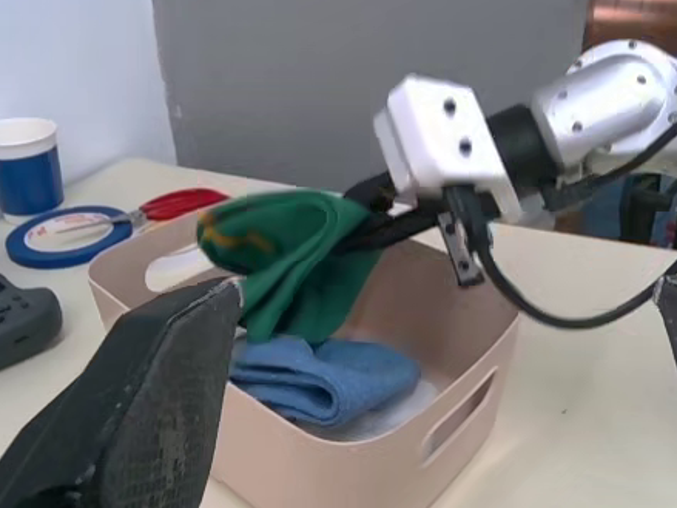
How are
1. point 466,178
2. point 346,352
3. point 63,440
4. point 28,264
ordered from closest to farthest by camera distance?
point 63,440 → point 466,178 → point 346,352 → point 28,264

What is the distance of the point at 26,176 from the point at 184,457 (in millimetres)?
690

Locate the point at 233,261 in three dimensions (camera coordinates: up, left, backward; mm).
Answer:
(-4, 58, -352)

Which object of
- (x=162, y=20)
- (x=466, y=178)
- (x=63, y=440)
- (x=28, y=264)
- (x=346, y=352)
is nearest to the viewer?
(x=63, y=440)

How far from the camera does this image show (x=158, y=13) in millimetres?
858

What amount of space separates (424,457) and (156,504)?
242 millimetres

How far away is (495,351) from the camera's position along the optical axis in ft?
0.986

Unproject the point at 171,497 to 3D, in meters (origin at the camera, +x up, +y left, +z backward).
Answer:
(-0.029, 0.019, -0.074)

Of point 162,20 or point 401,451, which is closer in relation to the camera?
point 401,451

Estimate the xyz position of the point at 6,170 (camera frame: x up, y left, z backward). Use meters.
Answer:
(0.089, 0.351, -0.673)

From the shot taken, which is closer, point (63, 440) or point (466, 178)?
point (63, 440)

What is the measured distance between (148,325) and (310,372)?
249 mm

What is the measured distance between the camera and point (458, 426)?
31.0cm

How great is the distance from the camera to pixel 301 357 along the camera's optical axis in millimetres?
336

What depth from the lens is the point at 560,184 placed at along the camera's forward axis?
28.8 centimetres

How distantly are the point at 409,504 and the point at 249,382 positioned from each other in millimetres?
108

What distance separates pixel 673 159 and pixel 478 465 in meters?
0.207

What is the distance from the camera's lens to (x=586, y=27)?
61.8 centimetres

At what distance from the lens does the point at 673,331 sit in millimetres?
93

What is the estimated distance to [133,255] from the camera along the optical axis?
1.378 feet

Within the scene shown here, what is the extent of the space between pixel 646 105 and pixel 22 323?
1.473 ft

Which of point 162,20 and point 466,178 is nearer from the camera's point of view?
point 466,178

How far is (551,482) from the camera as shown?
0.344m
